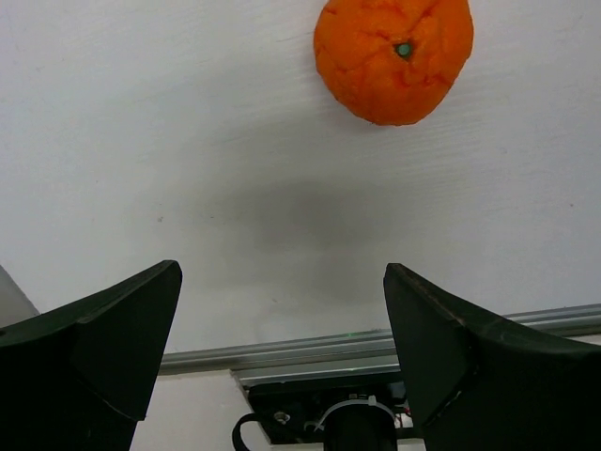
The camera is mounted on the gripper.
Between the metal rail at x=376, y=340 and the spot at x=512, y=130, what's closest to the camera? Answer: The spot at x=512, y=130.
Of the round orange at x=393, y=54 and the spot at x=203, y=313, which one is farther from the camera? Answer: The spot at x=203, y=313.
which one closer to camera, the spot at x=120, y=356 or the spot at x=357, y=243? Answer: The spot at x=120, y=356.
